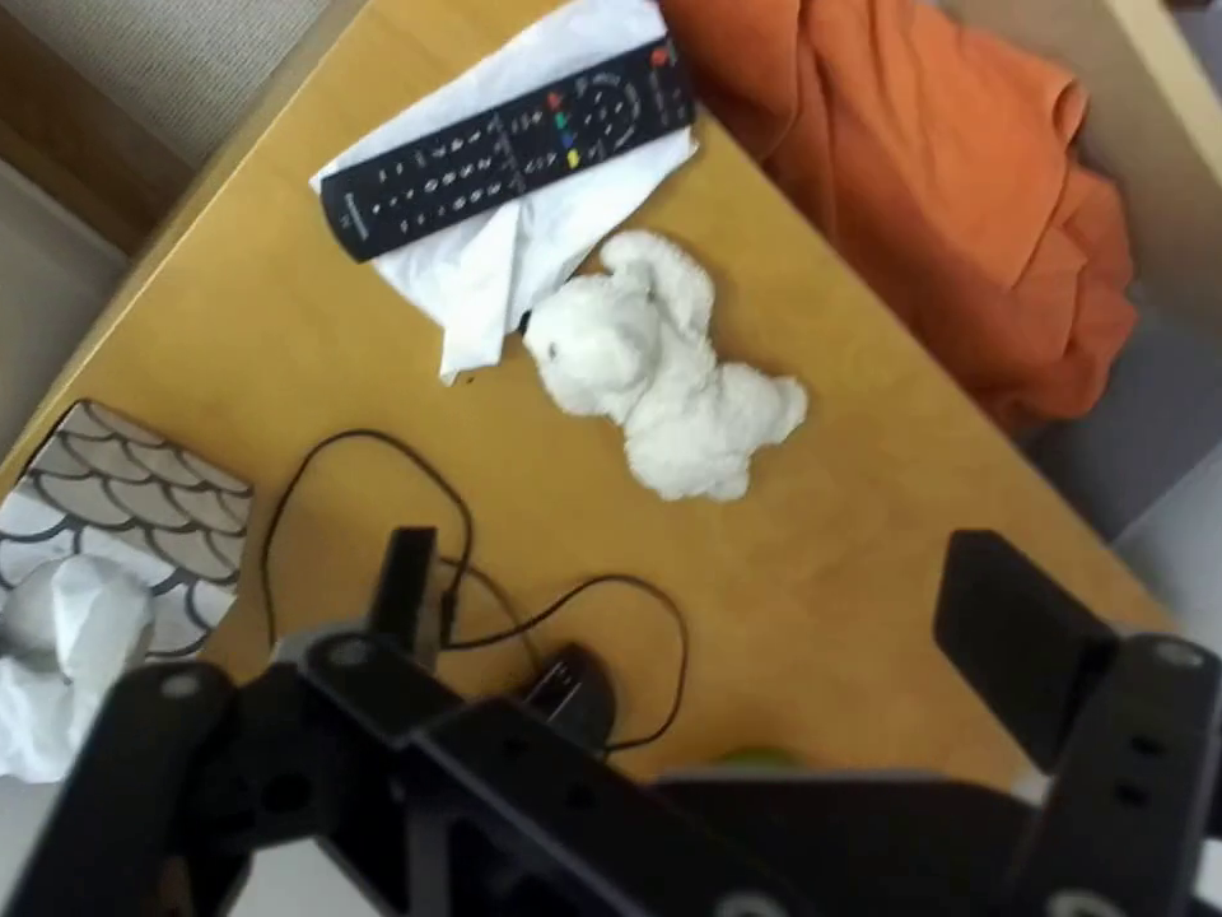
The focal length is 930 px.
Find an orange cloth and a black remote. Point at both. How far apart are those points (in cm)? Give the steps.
Orange cloth: pixel (905, 122), depth ≈ 74.2 cm
Black remote: pixel (606, 110), depth ≈ 50.4 cm
Offset across the image ≈ 27.4 cm
Depth offset = 74.2 - 50.4 = 23.8 cm
Distance = √(offset across the image² + depth offset²) = √(27.4² + 23.8²) = 36.3 cm
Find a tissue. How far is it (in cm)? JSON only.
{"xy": [74, 622], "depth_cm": 41.1}
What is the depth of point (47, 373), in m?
0.859
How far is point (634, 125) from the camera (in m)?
0.511
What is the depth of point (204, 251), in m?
0.520
